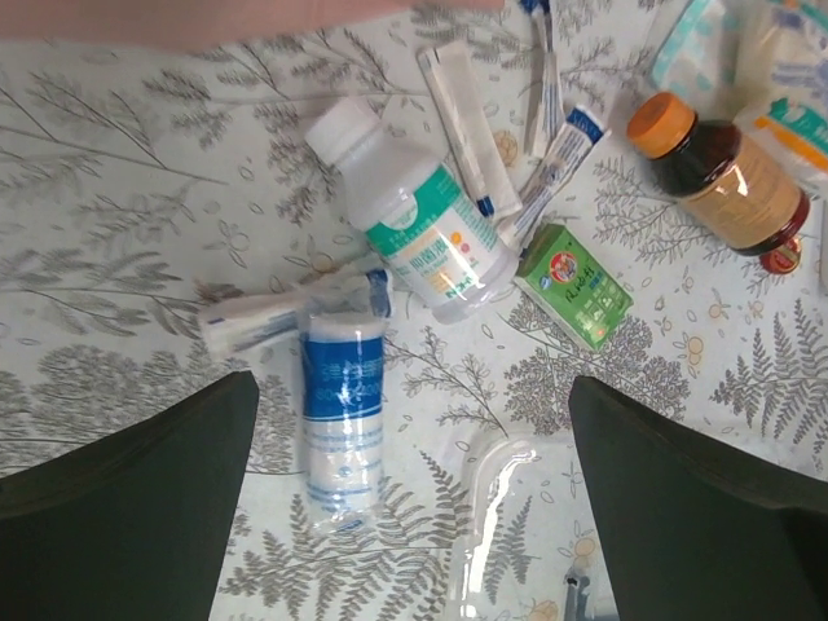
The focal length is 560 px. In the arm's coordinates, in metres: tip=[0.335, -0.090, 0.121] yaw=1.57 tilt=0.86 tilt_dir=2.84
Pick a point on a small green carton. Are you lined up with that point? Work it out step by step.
Small green carton: pixel (563, 278)
Where the gripper would land if lowered straight down: (352, 350)
Offset right in the picture ~ 0.106 m
Offset up in the picture ~ 0.030 m
Picture right, in the arm's axes = (cos(yaw), sin(yaw)) = (cos(1.57), sin(1.57)) = (0.001, 1.000)
Picture up, in the arm's axes = (-sin(yaw), cos(yaw)) = (-1.000, 0.001)
Move = offset right * picture right + offset up * picture up = 0.106 * (0.001, 1.000) + 0.030 * (-1.000, 0.001) = (-0.030, 0.106) m
Target = tip + move = (0.335, -0.090) + (-0.030, 0.106) = (0.305, 0.016) m
Distance to move = sqrt((-0.030)**2 + 0.106**2) = 0.110 m
Lined up (within 0.02 m)? 0.110 >= 0.02, so no
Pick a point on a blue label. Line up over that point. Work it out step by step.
Blue label: pixel (342, 365)
Where the gripper would land if lowered straight down: (352, 350)
Offset right in the picture ~ -0.004 m
Offset up in the picture ~ -0.006 m
Picture right, in the arm's axes = (cos(yaw), sin(yaw)) = (cos(1.57), sin(1.57)) = (0.001, 1.000)
Picture up, in the arm's axes = (-sin(yaw), cos(yaw)) = (-1.000, 0.001)
Move = offset right * picture right + offset up * picture up = -0.004 * (0.001, 1.000) + (-0.006) * (-1.000, 0.001) = (0.006, -0.004) m
Target = tip + move = (0.335, -0.090) + (0.006, -0.004) = (0.341, -0.094) m
Distance to move = sqrt(0.006**2 + (-0.004)**2) = 0.007 m
Lined up already (within 0.02 m)? 0.007 < 0.02, so yes
